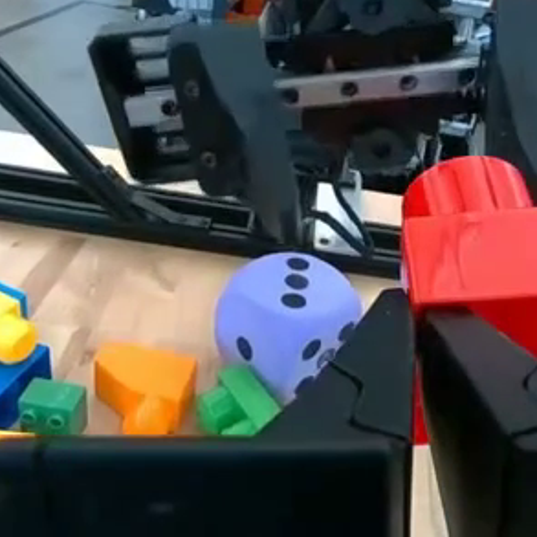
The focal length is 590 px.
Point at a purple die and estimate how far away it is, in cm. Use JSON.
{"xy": [290, 305], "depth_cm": 38.7}
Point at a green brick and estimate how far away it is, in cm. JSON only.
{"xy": [54, 411], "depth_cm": 33.9}
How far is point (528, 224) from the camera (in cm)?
10.3
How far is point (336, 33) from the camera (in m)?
0.20
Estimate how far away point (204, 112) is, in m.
0.18
